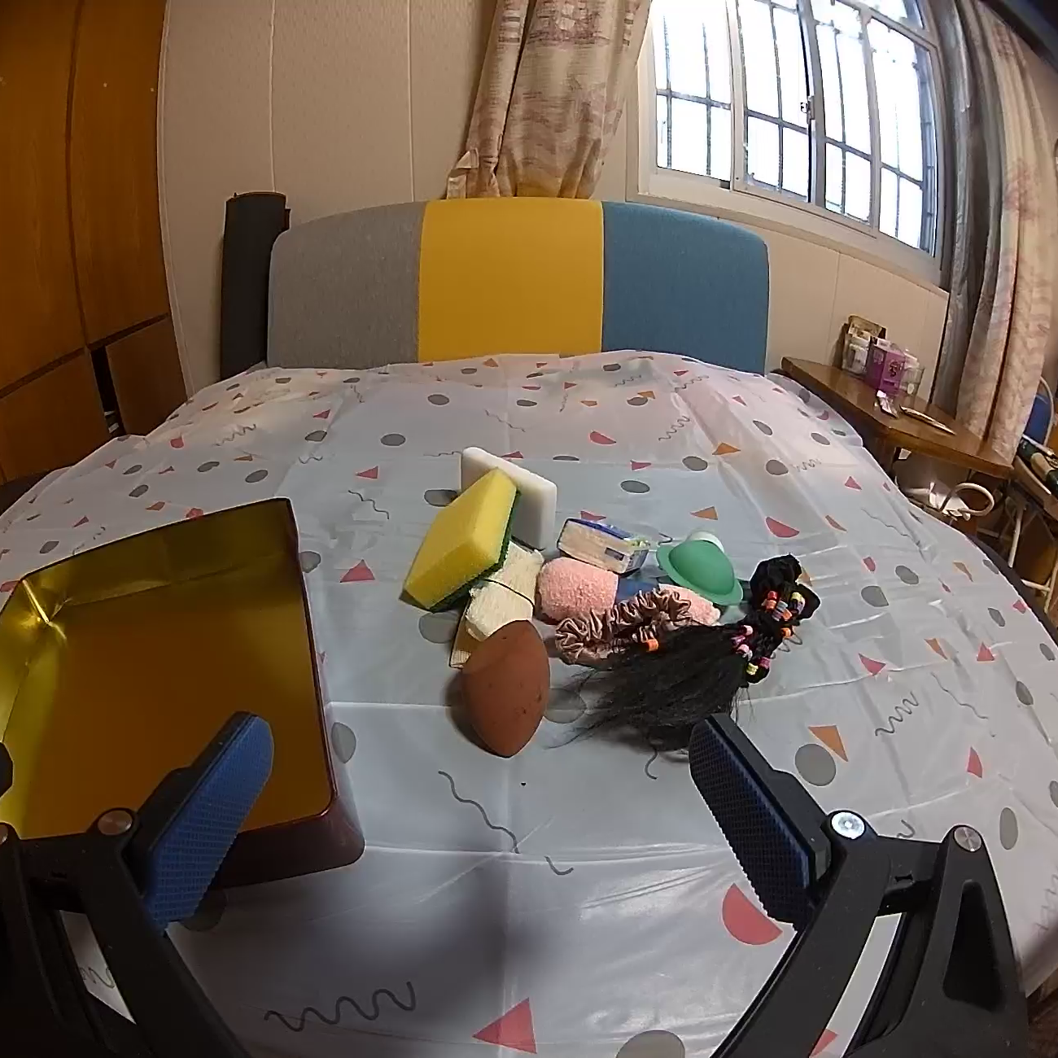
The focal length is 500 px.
Input: If the gripper traveled in a straight line from the camera to each object, which trip would be longer, the white foam block located at (535,516) or the brown egg-shaped sponge located at (508,674)?
Output: The white foam block
Input: Would an on-camera flash light the white foam block located at (535,516) more strongly than the brown egg-shaped sponge located at (508,674)?
Output: No
